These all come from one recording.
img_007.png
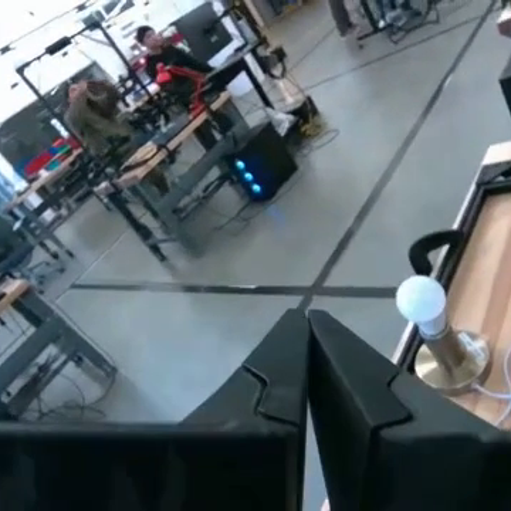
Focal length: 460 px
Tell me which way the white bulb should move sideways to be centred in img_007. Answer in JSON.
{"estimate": "left"}
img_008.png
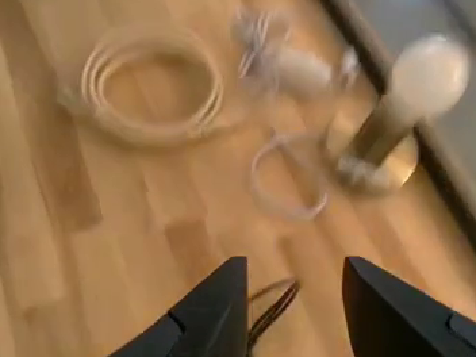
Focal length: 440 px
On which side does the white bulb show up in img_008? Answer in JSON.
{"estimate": "right"}
